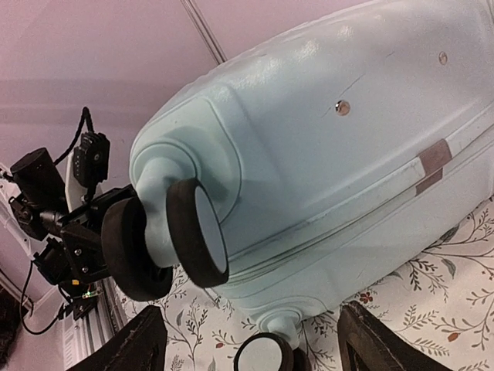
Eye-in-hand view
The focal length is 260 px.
In a left-right flipped copy of this image, is the luggage at [335, 146] to the right or left of the gripper? left
A person faces the camera. To push the moulded wheel mount at [144, 282] toward the luggage at [335, 146], which way should they slide it, their right or left? left
Picture a shutter sliding down over the image from the top. Which gets covered first: the moulded wheel mount at [144, 282] or the luggage at [335, 146]? the luggage
If I crop the image to keep only what lies left of the gripper, will the moulded wheel mount at [144, 282] still be in the crop? yes
